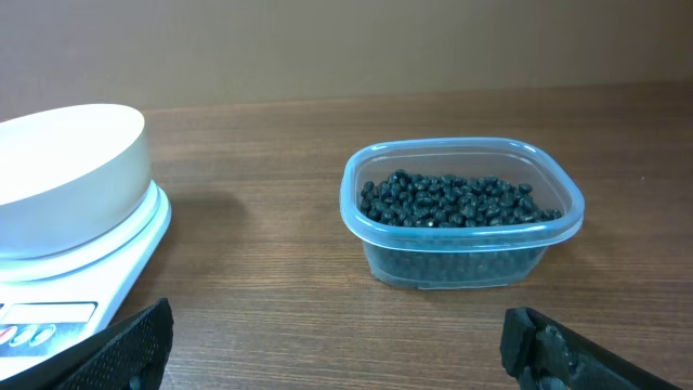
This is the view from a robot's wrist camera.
Input: To approach the small white scale at 66,285, should a gripper at the image's centre head right or left in the picture?
(A) left
(B) right
Output: A
Input: The small white scale at 66,285 never gets reached by a sideways scan starting at the image centre if the scan goes which way, right or left?
(A) right
(B) left
Output: A
